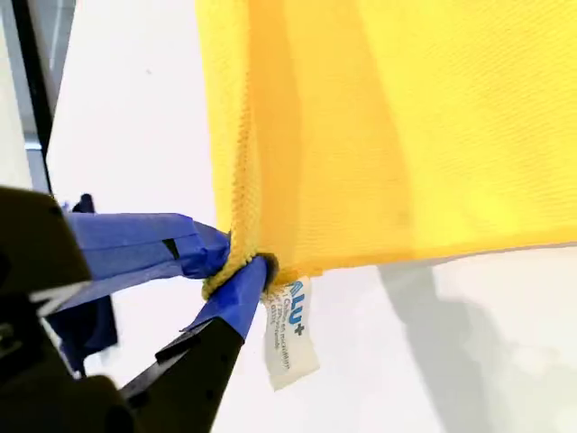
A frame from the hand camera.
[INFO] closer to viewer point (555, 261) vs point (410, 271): point (555, 261)
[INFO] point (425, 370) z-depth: 0.196 m
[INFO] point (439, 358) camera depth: 0.190 m
